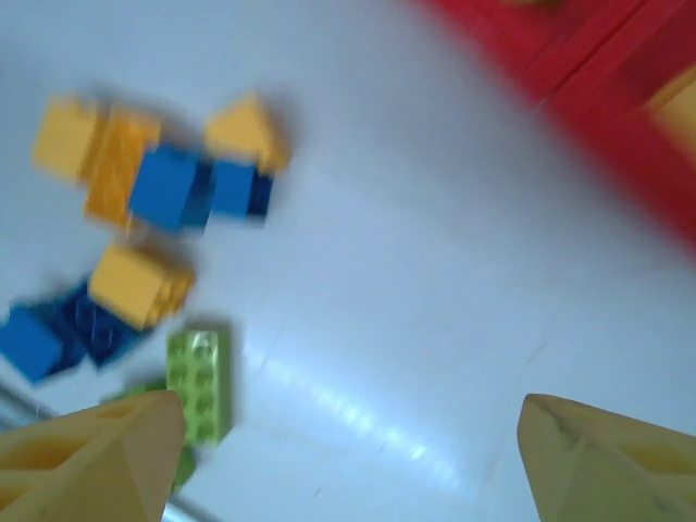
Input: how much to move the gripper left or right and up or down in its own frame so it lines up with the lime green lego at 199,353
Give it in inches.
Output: 3.4 left; 3.3 down
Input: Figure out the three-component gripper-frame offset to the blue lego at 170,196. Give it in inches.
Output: 3.8 left; 0.1 up; 5.8 forward
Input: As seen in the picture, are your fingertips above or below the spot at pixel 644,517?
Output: above
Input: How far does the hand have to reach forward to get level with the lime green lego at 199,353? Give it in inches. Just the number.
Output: 4.8
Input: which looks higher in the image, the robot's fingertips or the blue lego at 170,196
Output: the blue lego at 170,196
